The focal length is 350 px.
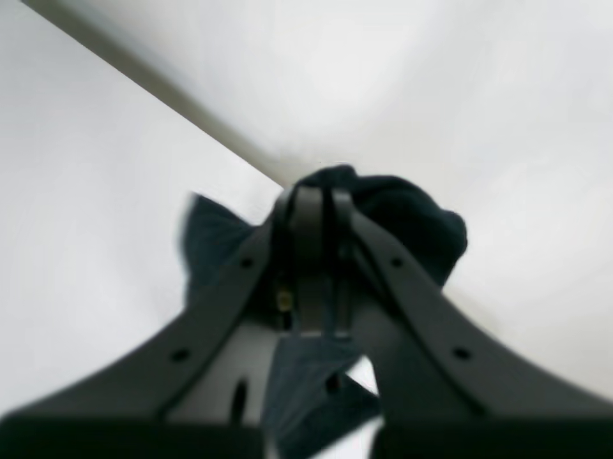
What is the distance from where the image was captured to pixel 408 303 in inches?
2.72

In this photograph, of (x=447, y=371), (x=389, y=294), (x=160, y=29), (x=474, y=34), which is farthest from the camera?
(x=160, y=29)

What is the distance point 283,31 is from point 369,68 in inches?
5.83

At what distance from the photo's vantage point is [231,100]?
64.5 centimetres

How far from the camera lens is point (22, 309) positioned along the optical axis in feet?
1.47

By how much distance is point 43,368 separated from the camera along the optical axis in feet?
1.41

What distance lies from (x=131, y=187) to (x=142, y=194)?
19mm

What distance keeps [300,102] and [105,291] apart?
1.369 ft

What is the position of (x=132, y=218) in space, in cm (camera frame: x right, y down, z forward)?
(-25.7, -1.6, 53.1)

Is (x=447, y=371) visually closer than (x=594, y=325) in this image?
Yes

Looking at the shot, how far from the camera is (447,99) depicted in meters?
0.51

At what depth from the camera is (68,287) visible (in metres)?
0.47

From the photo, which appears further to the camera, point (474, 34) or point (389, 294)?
point (474, 34)

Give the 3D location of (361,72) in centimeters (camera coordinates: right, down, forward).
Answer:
(8.5, -24.1, 53.5)

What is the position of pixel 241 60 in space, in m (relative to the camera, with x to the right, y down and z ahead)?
(-0.110, -0.288, 0.600)

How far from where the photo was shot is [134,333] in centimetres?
47.4

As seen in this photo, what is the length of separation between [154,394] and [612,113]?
0.59 metres

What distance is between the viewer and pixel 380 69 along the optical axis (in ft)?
1.71

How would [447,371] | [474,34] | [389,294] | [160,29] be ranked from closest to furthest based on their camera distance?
1. [447,371]
2. [389,294]
3. [474,34]
4. [160,29]

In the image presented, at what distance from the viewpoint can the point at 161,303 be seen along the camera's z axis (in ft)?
1.63

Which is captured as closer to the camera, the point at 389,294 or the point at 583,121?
the point at 389,294

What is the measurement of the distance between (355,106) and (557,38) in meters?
0.28

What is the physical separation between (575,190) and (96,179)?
0.72 metres
